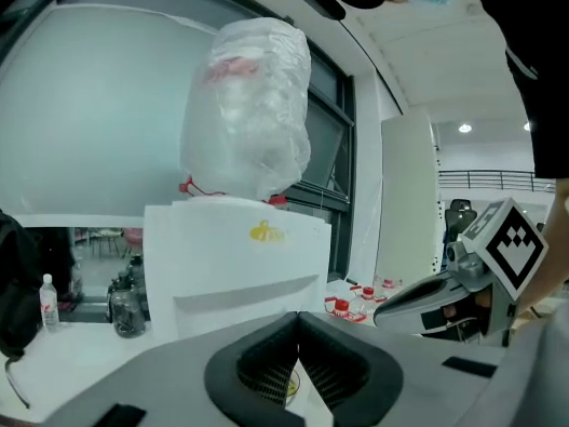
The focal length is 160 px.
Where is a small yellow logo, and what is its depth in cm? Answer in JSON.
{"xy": [265, 232], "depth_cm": 22.8}
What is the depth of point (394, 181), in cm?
121.0
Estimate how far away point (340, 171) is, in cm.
154.0
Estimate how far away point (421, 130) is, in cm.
100.4
